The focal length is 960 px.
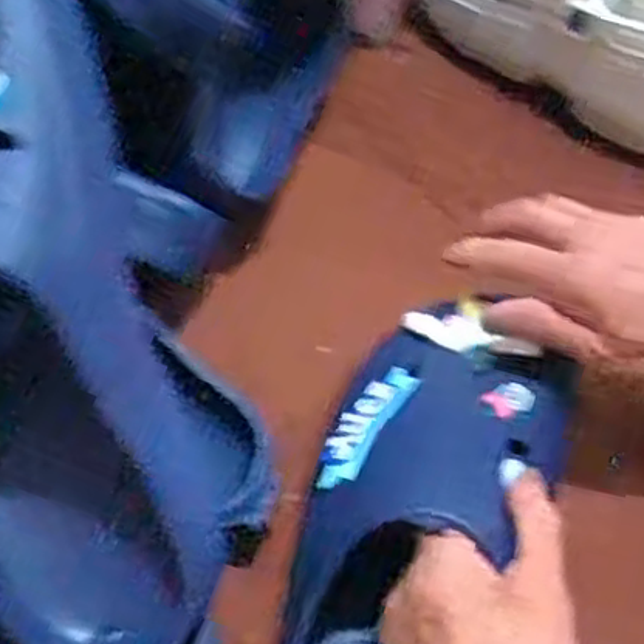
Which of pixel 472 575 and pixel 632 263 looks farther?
pixel 632 263

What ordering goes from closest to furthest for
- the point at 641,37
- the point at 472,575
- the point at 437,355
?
1. the point at 472,575
2. the point at 437,355
3. the point at 641,37

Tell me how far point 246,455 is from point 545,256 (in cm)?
16.3

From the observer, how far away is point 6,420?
0.39m

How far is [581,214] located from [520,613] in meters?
0.18

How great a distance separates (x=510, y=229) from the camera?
1.470 feet

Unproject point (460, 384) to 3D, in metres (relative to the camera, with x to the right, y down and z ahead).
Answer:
(0.065, 0.029, 0.445)

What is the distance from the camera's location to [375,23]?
0.64m

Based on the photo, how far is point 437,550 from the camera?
1.179 feet

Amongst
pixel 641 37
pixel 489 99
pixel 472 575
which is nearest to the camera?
pixel 472 575

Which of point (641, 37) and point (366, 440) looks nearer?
point (366, 440)

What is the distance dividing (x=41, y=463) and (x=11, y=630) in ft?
0.20

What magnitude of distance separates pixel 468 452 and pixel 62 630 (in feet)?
0.57

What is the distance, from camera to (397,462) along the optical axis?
42.4cm

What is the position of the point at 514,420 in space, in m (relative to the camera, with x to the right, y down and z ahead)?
(0.087, 0.044, 0.430)

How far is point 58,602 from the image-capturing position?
38.5 centimetres

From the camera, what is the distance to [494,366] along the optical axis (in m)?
0.45

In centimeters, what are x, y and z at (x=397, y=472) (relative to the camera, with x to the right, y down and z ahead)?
(3.3, 6.5, 42.1)

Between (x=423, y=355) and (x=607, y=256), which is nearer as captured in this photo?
(x=607, y=256)

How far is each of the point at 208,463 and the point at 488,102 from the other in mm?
321

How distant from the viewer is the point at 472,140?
60.5 cm

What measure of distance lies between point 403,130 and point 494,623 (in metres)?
0.34

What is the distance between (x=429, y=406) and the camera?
440 millimetres
